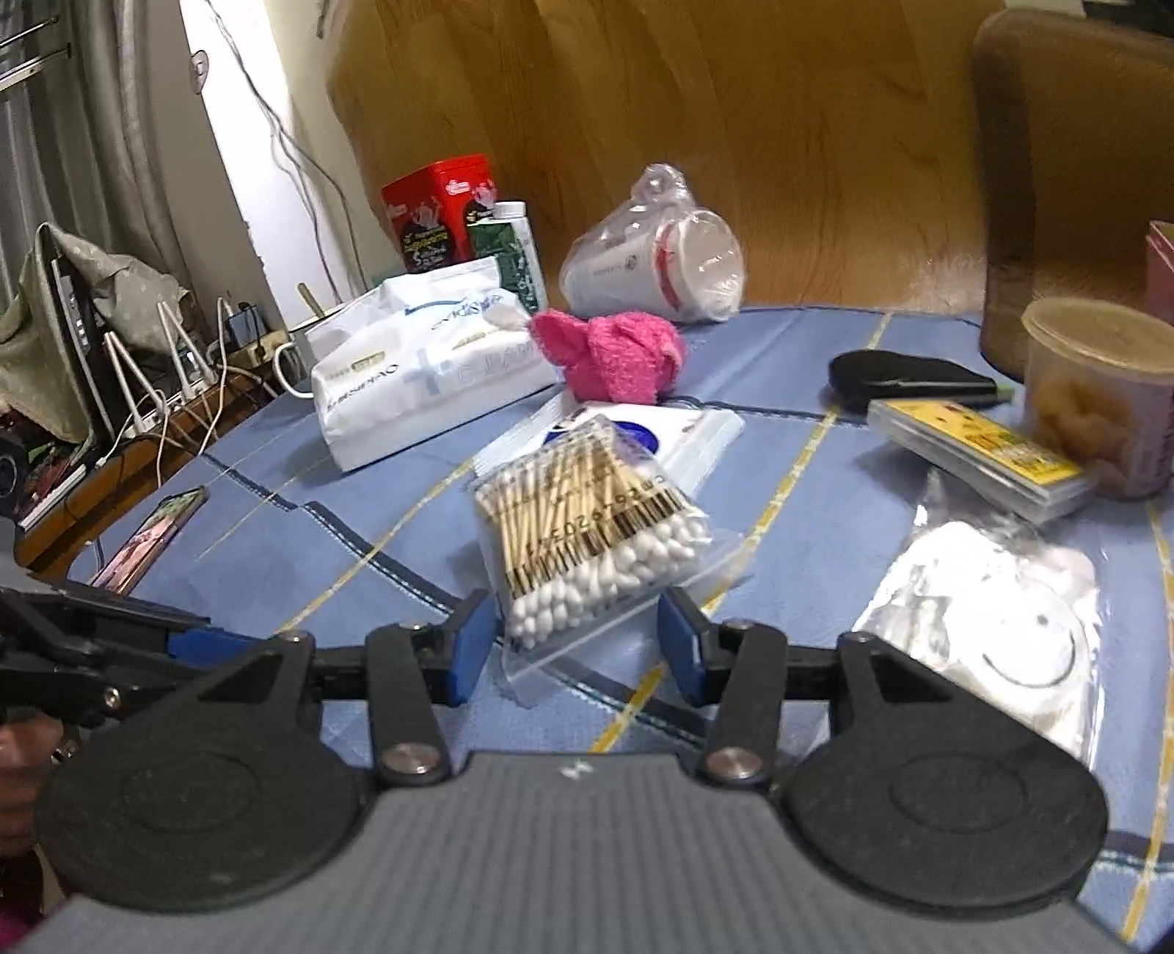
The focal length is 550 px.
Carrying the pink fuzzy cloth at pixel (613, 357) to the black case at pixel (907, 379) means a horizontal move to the right in the frame.
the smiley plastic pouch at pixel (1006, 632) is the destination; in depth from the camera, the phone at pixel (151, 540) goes closer
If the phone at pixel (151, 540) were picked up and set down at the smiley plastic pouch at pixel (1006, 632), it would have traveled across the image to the right.
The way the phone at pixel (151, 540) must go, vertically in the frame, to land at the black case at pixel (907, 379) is up.
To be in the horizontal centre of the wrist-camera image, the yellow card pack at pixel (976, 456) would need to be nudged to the left.
